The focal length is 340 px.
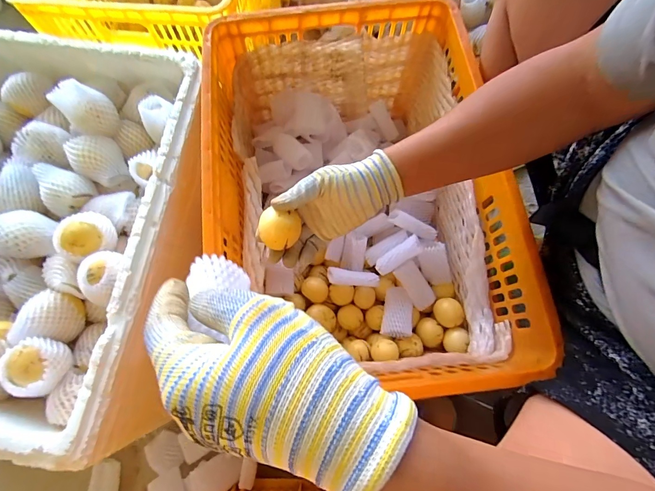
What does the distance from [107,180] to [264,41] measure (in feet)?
1.15

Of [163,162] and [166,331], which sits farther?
[163,162]

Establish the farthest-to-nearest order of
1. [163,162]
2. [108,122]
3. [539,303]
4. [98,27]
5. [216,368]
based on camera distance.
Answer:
1. [98,27]
2. [108,122]
3. [163,162]
4. [539,303]
5. [216,368]

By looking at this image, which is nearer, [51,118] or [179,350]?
[179,350]

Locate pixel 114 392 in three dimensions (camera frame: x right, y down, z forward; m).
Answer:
(-0.261, 0.180, 0.409)

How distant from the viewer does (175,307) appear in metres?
0.19

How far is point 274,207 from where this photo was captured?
0.36 metres

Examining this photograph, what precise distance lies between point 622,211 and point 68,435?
1.985ft

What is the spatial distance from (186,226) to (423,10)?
533mm

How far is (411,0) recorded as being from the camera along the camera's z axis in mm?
549

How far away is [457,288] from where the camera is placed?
2.101 feet

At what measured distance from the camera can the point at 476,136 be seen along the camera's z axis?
13.94 inches

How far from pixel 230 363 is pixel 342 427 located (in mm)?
53

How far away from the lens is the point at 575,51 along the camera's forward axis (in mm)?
321

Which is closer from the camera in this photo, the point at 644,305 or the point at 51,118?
the point at 644,305

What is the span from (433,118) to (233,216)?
0.39 metres

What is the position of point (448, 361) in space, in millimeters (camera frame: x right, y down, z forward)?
(174, 168, 501)

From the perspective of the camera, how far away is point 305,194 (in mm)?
363

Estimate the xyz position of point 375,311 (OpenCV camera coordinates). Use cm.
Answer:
(9.0, 12.4, 64.4)

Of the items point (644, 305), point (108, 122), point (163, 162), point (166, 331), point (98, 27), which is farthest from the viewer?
point (98, 27)

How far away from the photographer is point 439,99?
0.58m

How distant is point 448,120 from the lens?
373 millimetres

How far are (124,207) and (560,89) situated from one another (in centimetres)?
56.8
